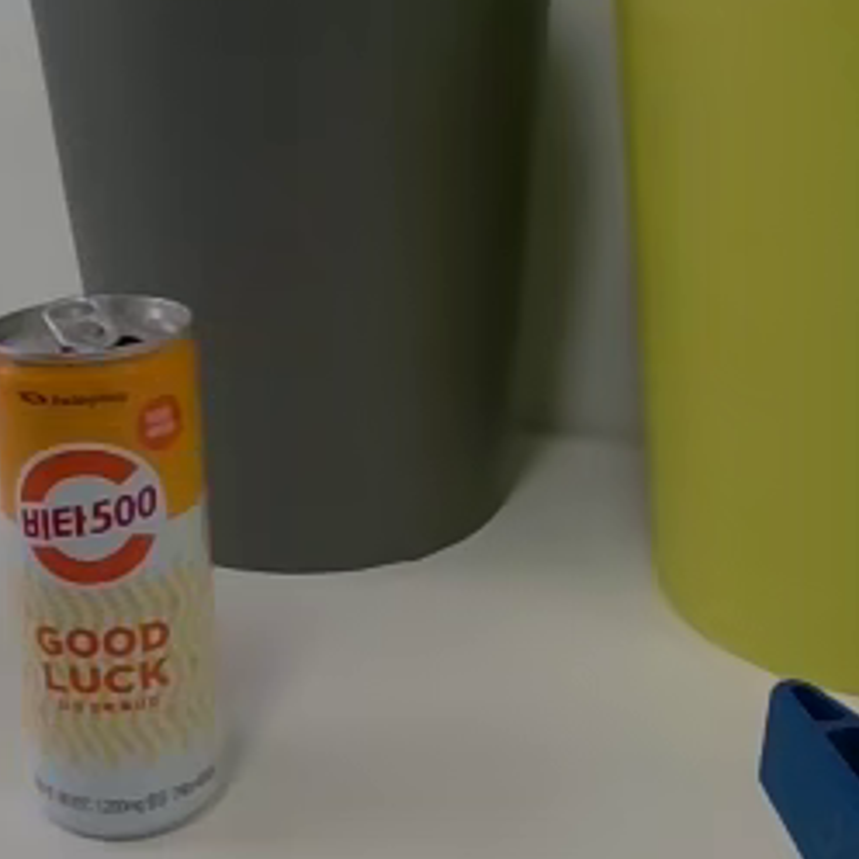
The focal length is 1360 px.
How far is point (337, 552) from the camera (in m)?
0.496
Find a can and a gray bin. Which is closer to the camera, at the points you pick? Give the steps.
Can: pixel (109, 569), depth ≈ 32.8 cm
Gray bin: pixel (303, 237), depth ≈ 45.2 cm
Depths: 32.8 < 45.2
Closer to the camera: can
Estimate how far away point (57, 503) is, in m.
0.323
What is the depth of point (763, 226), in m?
0.372
